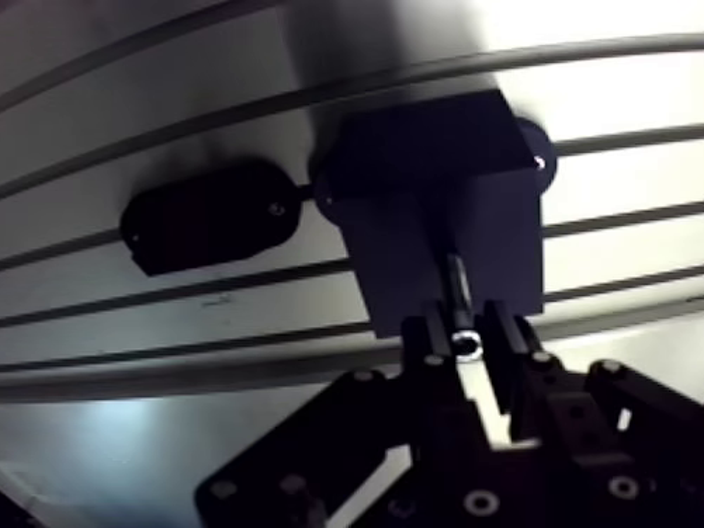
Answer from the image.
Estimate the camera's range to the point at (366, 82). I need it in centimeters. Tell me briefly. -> About 23.7 centimetres.
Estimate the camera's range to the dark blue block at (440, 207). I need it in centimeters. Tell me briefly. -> About 19.1 centimetres.
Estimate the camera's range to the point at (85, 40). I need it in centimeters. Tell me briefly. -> About 21.9 centimetres.
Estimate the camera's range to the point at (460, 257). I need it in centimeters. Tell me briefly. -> About 20.1 centimetres.
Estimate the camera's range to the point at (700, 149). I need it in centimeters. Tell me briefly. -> About 23.8 centimetres.
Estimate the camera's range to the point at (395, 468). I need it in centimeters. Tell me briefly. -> About 42.4 centimetres.
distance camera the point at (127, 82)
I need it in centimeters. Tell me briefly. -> About 23.4 centimetres.
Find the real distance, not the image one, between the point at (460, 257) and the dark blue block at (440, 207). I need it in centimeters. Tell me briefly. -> approx 2.3 centimetres
